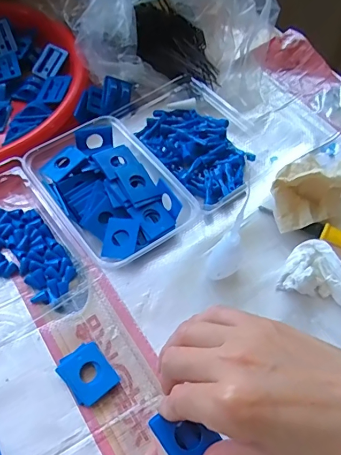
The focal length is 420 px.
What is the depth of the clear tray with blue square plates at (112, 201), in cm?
42.3
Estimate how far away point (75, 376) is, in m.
0.341
